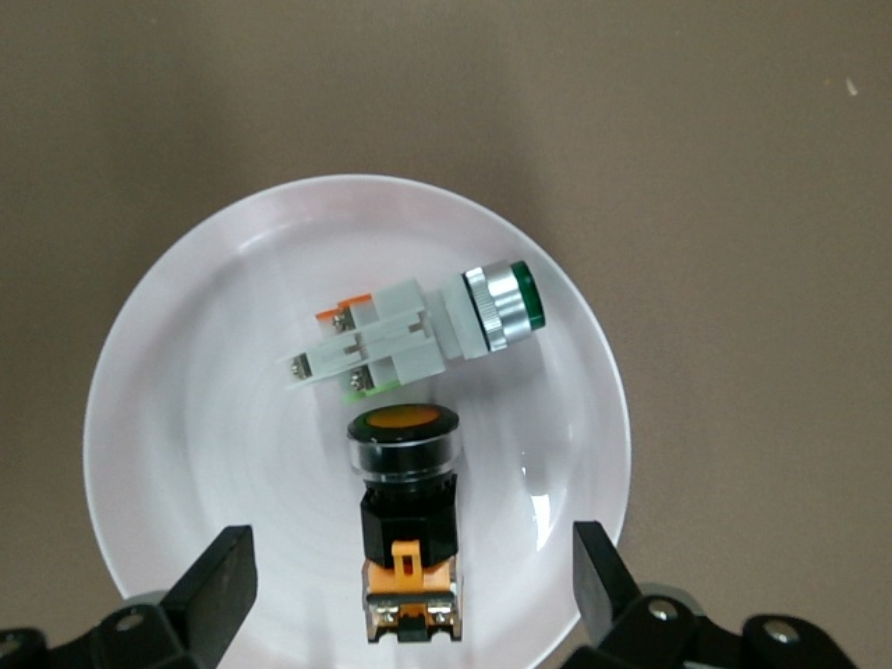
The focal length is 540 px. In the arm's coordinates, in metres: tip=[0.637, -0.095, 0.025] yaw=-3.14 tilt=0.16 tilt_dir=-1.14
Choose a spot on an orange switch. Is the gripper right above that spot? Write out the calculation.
Orange switch: at (404, 516)
Spot straight below the gripper: (413, 533)
Offset right in the image ≈ -0.001 m
Offset up in the image ≈ 0.007 m
Image right, in the arm's axes = (cos(yaw), sin(yaw)) = (cos(-3.14), sin(-3.14)) = (-1.000, -0.002)
Image up, in the arm's axes = (-sin(yaw), cos(yaw)) = (0.002, -1.000)
Move = offset right · image right + offset up · image up = -0.001 · (-1.000, -0.002) + 0.007 · (0.002, -1.000) = (0.001, -0.007) m
New position = tip + move = (0.637, -0.095) + (0.001, -0.007) = (0.638, -0.102) m
Length of the move = √(0.001² + (-0.007)²) = 0.007 m
Lined up (within 0.02 m)? 0.007 < 0.02, so yes
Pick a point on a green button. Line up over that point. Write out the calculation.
Green button: at (418, 335)
Spot straight below the gripper: (413, 533)
Offset right in the image ≈ 0.003 m
Offset up in the image ≈ 0.060 m
Image right, in the arm's axes = (cos(yaw), sin(yaw)) = (cos(-3.14), sin(-3.14)) = (-1.000, -0.002)
Image up, in the arm's axes = (-sin(yaw), cos(yaw)) = (0.002, -1.000)
Move = offset right · image right + offset up · image up = 0.003 · (-1.000, -0.002) + 0.060 · (0.002, -1.000) = (-0.003, -0.060) m
New position = tip + move = (0.637, -0.095) + (-0.003, -0.060) = (0.634, -0.155) m
Length of the move = √((-0.003)² + (-0.060)²) = 0.060 m
Lined up before moving (within 0.02 m)? 0.060 ≥ 0.02, so no
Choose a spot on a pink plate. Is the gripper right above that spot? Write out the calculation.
Pink plate: at (167, 361)
Spot straight below the gripper: (413, 533)
Offset right in the image ≈ -0.093 m
Offset up in the image ≈ 0.052 m
Image right, in the arm's axes = (cos(yaw), sin(yaw)) = (cos(-3.14), sin(-3.14)) = (-1.000, -0.002)
Image up, in the arm's axes = (-sin(yaw), cos(yaw)) = (0.002, -1.000)
Move = offset right · image right + offset up · image up = -0.093 · (-1.000, -0.002) + 0.052 · (0.002, -1.000) = (0.093, -0.052) m
New position = tip + move = (0.637, -0.095) + (0.093, -0.052) = (0.730, -0.147) m
Length of the move = √(0.093² + (-0.052)²) = 0.107 m
Lined up (within 0.02 m)? 0.107 ≥ 0.02, so no
